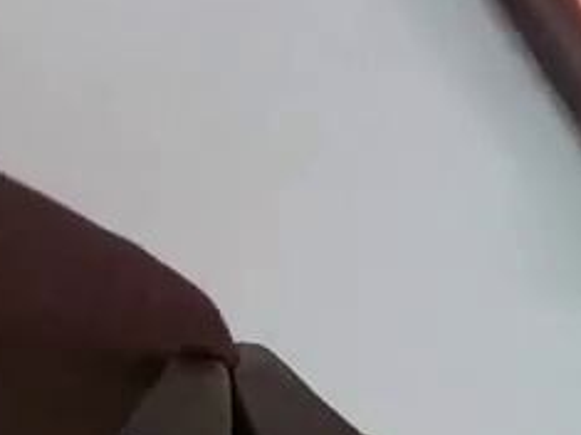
1. Compare the depth of the surface at <258, 396> and the surface at <339, 238>; which is closer to the camera?
Options: the surface at <258, 396> | the surface at <339, 238>
the surface at <258, 396>
2. I want to know how far the surface at <268, 433> is from the camera.
Options: 0.02 m | 0.08 m | 0.04 m
0.08 m
3. From the viewpoint of this shot, is the surface at <156, 236> under 0.1 m away?
Options: Yes | No
No
